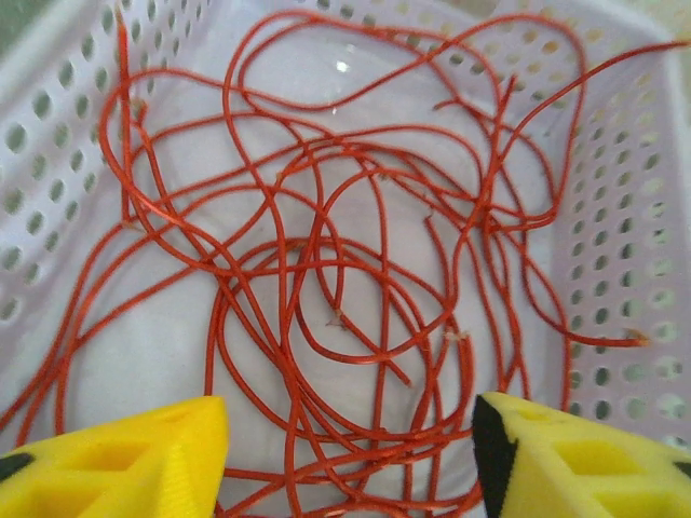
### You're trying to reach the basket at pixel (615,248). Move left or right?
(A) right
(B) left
A

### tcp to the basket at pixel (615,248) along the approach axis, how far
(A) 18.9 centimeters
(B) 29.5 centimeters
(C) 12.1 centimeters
C

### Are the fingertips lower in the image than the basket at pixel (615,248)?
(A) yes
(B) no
A

